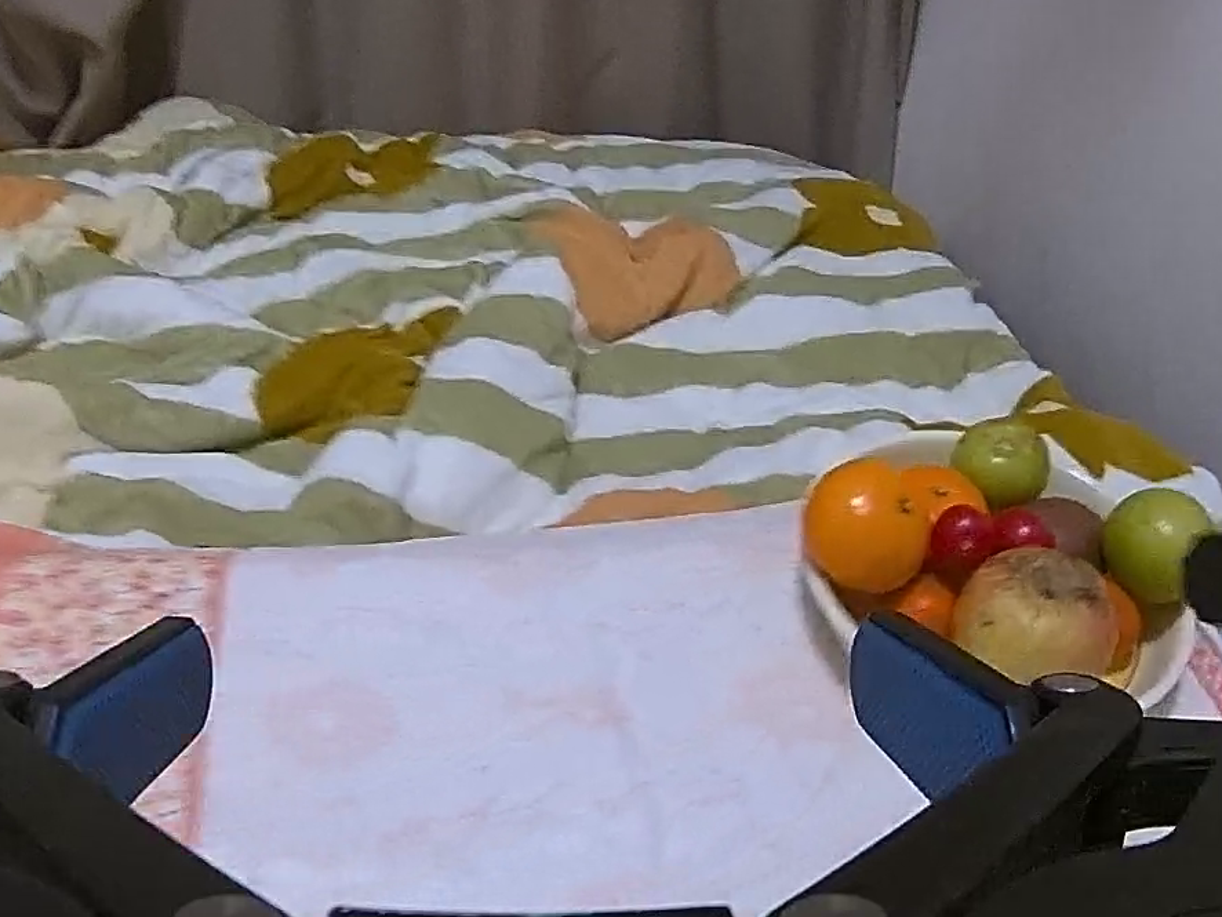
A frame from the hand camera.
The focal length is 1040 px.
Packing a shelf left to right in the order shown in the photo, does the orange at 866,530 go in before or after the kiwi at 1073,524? before
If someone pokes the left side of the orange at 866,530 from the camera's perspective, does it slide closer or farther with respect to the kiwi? closer
